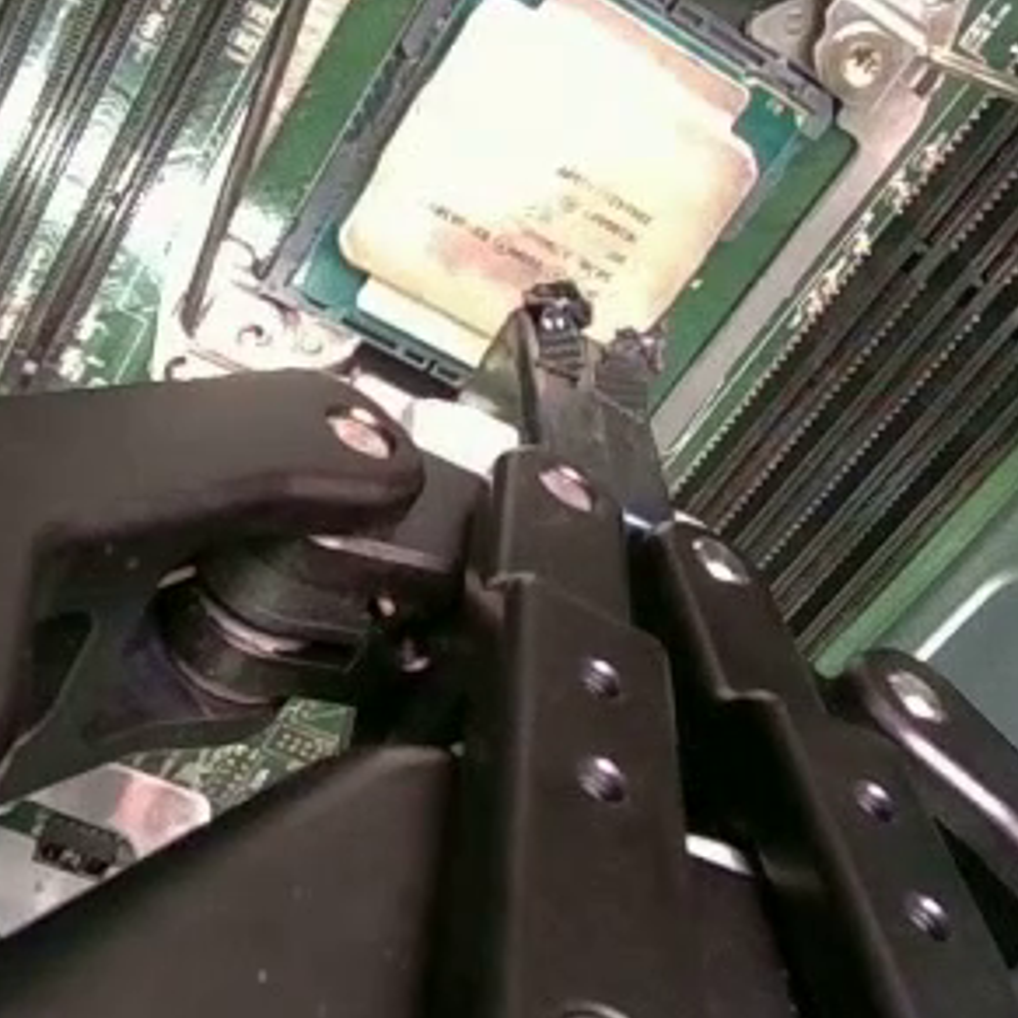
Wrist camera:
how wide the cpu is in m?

About 0.042 m across.

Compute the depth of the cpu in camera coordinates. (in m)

Maybe 0.170 m.

